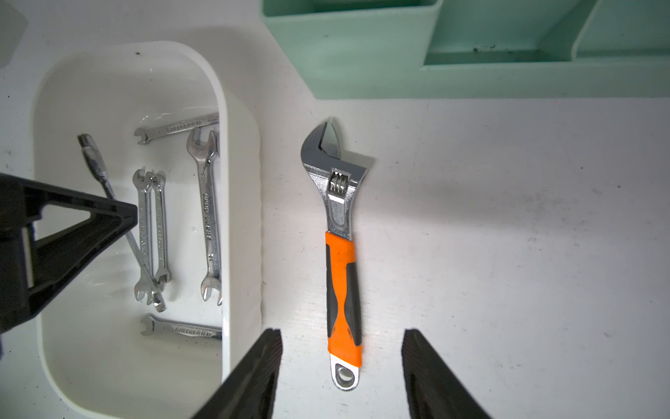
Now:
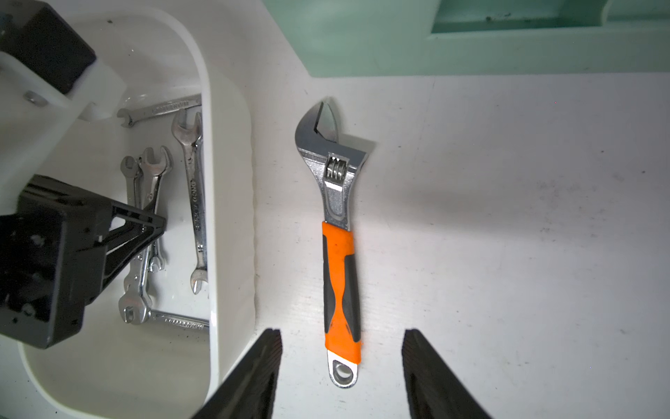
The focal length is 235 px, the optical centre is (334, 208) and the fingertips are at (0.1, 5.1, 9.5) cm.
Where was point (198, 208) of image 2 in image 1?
[209, 219]
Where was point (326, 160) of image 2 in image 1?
[329, 175]
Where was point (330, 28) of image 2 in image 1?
[334, 58]
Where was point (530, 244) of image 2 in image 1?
[518, 252]
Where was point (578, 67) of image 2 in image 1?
[556, 93]
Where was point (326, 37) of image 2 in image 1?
[330, 67]
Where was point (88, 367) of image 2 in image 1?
[103, 372]
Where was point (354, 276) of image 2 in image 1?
[355, 282]
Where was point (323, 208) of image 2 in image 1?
[326, 219]
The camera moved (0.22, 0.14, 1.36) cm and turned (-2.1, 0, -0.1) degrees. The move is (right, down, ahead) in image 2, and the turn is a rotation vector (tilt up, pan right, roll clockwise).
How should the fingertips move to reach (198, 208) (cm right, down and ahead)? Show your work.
Match in image 1: (209, 219)
Lens distortion: small, but non-square pixels can throw off triangulation
Depth by eye ≈ 20.2 cm
Right of the camera = (x − centre x) × depth / focal length = (198 − 334) × 20.2 / 235 = -11.7 cm
Down from the camera = (y − centre y) × depth / focal length = (208 − 208) × 20.2 / 235 = 0.0 cm
Offset = (right, down, depth) − fingertips = (-11.7, 0.0, 20.2) − (0.1, 5.1, 9.5) = (-11.8, -5.1, 10.7) cm
Between the fingers? no
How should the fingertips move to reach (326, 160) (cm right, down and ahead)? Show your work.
Match in image 1: (329, 175)
Lens distortion: small
Corrected for the turn = (329, 175) rotated by (2.1, 0, 0.1) degrees = (329, 166)
Parallax in y = 166 − 160 = 6 px, too small to triangulate
Depth by eye ≈ 17.0 cm
Right of the camera ≈ -0.6 cm
Down from the camera ≈ -3.2 cm
Offset = (right, down, depth) − fingertips = (-0.6, -3.2, 17.0) − (0.1, 5.1, 9.5) = (-0.7, -8.3, 7.5) cm
Between the fingers? no
